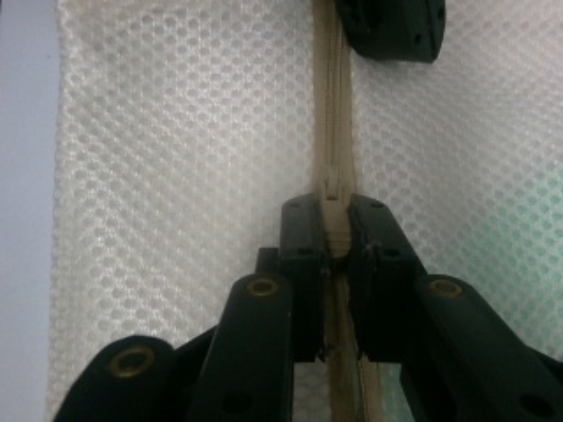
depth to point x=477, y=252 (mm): 116
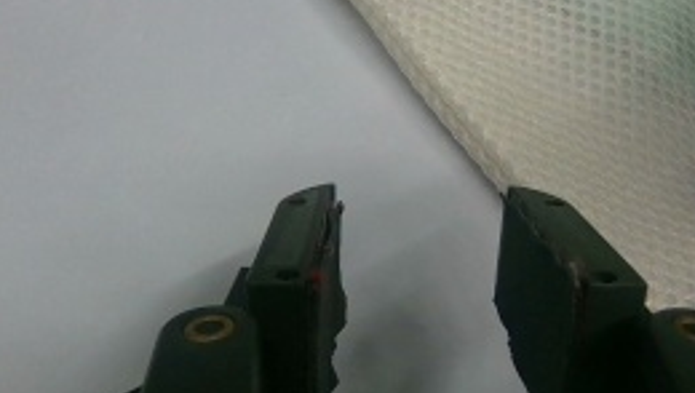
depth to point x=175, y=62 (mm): 162
